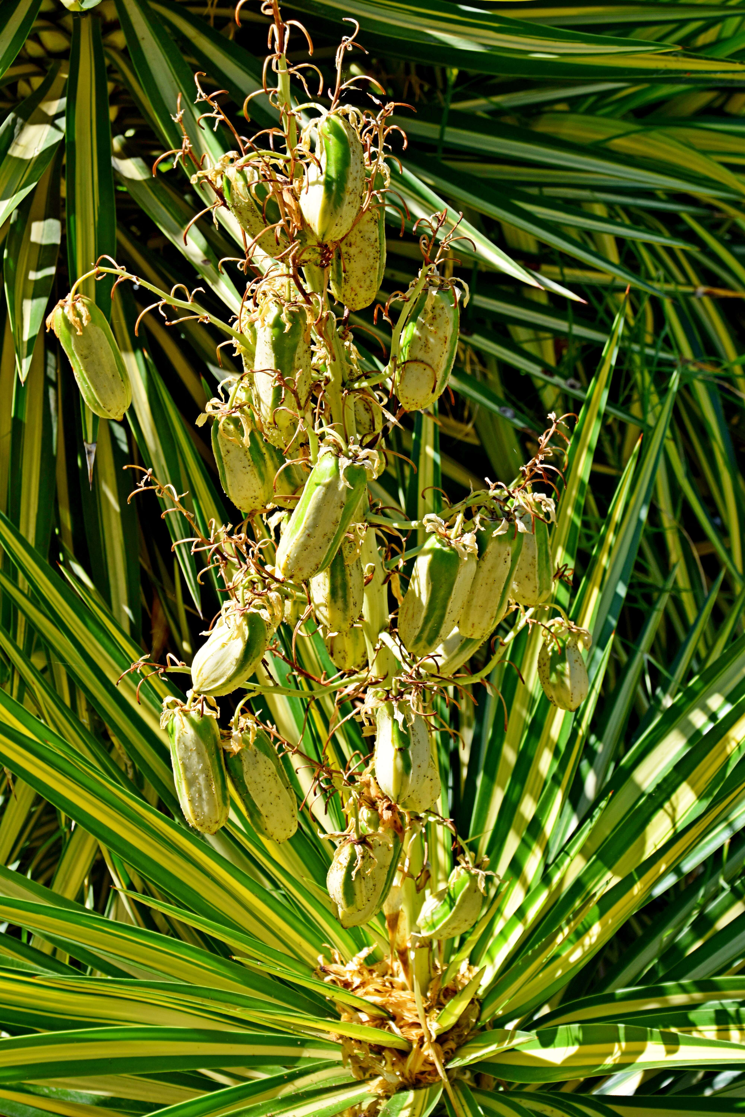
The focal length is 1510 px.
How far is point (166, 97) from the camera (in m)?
1.091
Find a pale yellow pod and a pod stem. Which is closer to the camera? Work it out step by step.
Pale yellow pod: at (563, 672), depth ~ 83.2 cm
Pod stem: at (164, 298), depth ~ 72.7 cm
Comparison: 72.7 < 83.2
Closer to the camera: pod stem
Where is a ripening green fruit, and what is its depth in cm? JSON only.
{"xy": [279, 369], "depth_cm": 71.0}
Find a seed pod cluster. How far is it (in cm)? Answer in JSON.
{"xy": [344, 535], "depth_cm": 70.8}
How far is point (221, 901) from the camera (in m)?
0.965
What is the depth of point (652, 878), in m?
0.932
